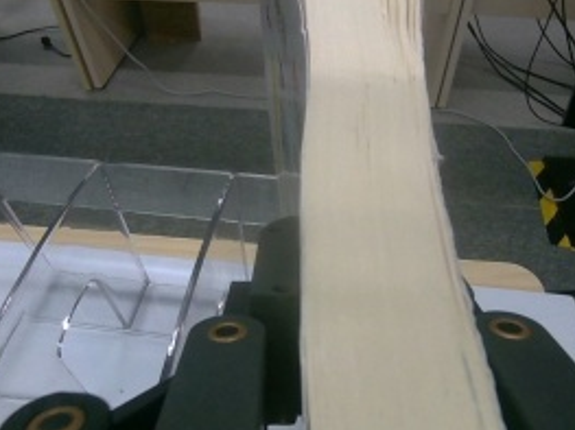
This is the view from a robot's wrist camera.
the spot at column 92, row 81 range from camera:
163.3cm
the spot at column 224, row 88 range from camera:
164.9cm
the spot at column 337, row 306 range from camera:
6.8cm
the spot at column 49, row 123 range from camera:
153.5cm
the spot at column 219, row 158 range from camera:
141.2cm
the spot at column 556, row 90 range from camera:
160.7cm
